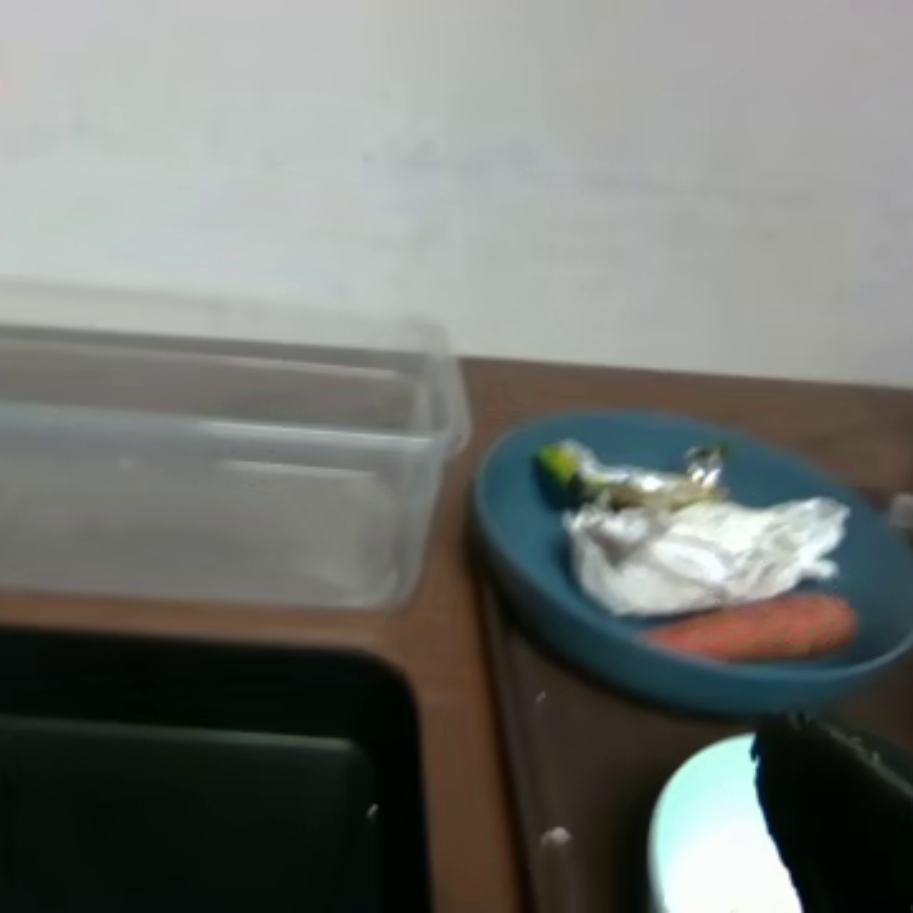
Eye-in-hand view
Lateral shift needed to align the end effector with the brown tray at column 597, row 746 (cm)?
9.0 centimeters right

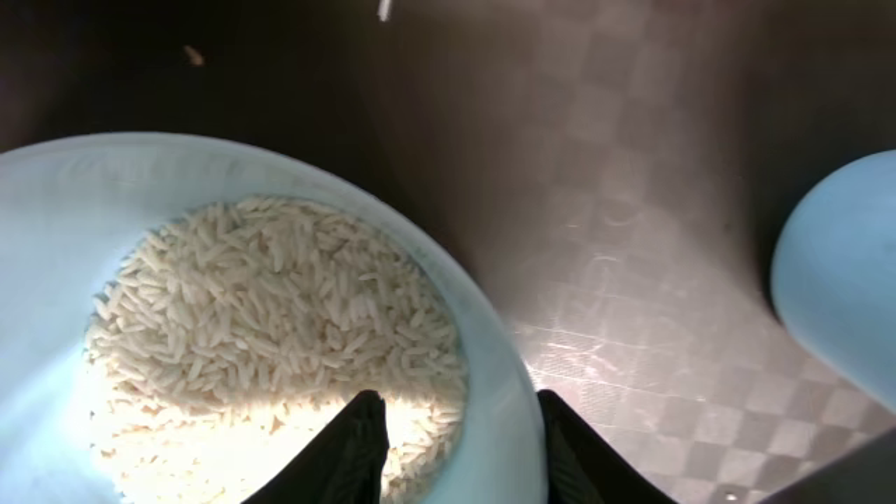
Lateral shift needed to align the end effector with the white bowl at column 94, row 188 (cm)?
6.9 centimeters left

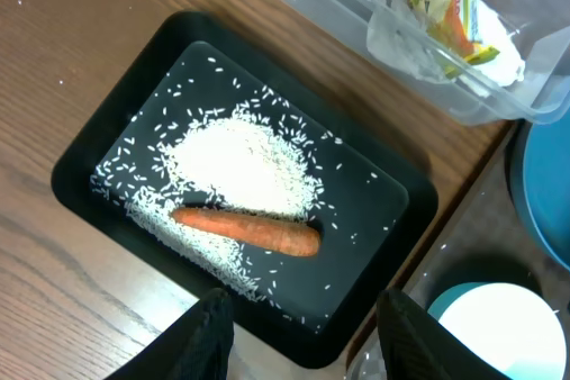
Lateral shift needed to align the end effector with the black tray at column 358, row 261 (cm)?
5.2 centimeters right

